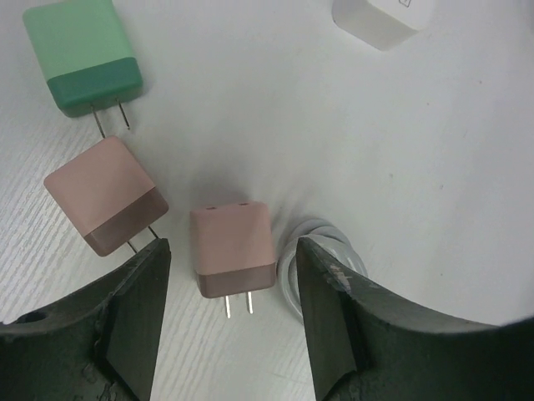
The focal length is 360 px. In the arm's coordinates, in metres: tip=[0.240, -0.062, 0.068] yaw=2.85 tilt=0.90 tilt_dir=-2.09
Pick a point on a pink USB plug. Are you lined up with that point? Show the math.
Pink USB plug: pixel (230, 229)
Where the gripper would land if lowered vertically: (221, 241)
Offset right in the picture ≈ 0.005 m
Offset up in the picture ≈ 0.006 m
Picture right, in the arm's axes = (cos(yaw), sin(yaw)) = (cos(2.85), sin(2.85)) = (-0.958, 0.287)
Picture up, in the arm's axes = (-sin(yaw), cos(yaw)) = (-0.287, -0.958)
Move = offset right · picture right + offset up · picture up = 0.005 · (-0.958, 0.287) + 0.006 · (-0.287, -0.958) = (-0.007, -0.004) m
New position = tip + move = (0.240, -0.062) + (-0.007, -0.004) = (0.233, -0.066) m
Distance to move = √((-0.007)² + (-0.004)²) = 0.008 m
Lined up (within 0.02 m)? 0.008 < 0.02, so yes
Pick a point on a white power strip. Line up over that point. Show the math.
White power strip: pixel (383, 21)
Where the gripper would land if lowered vertically: (221, 241)
Offset right in the picture ≈ 0.099 m
Offset up in the picture ≈ 0.122 m
Picture right, in the arm's axes = (cos(yaw), sin(yaw)) = (cos(2.85), sin(2.85)) = (-0.958, 0.287)
Picture up, in the arm's axes = (-sin(yaw), cos(yaw)) = (-0.287, -0.958)
Move = offset right · picture right + offset up · picture up = 0.099 · (-0.958, 0.287) + 0.122 · (-0.287, -0.958) = (-0.130, -0.088) m
New position = tip + move = (0.240, -0.062) + (-0.130, -0.088) = (0.110, -0.150) m
Distance to move = √((-0.130)² + (-0.088)²) = 0.157 m
Lined up before moving (within 0.02 m)? 0.157 ≥ 0.02, so no
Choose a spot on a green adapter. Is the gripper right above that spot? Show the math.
Green adapter: pixel (88, 63)
Where the gripper would land if lowered vertically: (221, 241)
Offset right in the picture ≈ -0.058 m
Offset up in the picture ≈ 0.080 m
Picture right, in the arm's axes = (cos(yaw), sin(yaw)) = (cos(2.85), sin(2.85)) = (-0.958, 0.287)
Picture up, in the arm's axes = (-sin(yaw), cos(yaw)) = (-0.287, -0.958)
Move = offset right · picture right + offset up · picture up = -0.058 · (-0.958, 0.287) + 0.080 · (-0.287, -0.958) = (0.033, -0.093) m
New position = tip + move = (0.240, -0.062) + (0.033, -0.093) = (0.273, -0.155) m
Distance to move = √(0.033² + (-0.093)²) = 0.099 m
Lined up (within 0.02 m)? 0.099 ≥ 0.02, so no
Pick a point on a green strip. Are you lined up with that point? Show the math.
Green strip: pixel (103, 85)
Where the gripper would land if lowered vertically: (221, 241)
Offset right in the picture ≈ -0.053 m
Offset up in the picture ≈ 0.071 m
Picture right, in the arm's axes = (cos(yaw), sin(yaw)) = (cos(2.85), sin(2.85)) = (-0.958, 0.287)
Picture up, in the arm's axes = (-sin(yaw), cos(yaw)) = (-0.287, -0.958)
Move = offset right · picture right + offset up · picture up = -0.053 · (-0.958, 0.287) + 0.071 · (-0.287, -0.958) = (0.030, -0.083) m
New position = tip + move = (0.240, -0.062) + (0.030, -0.083) = (0.270, -0.145) m
Distance to move = √(0.030² + (-0.083)²) = 0.088 m
Lined up (within 0.02 m)? 0.088 ≥ 0.02, so no
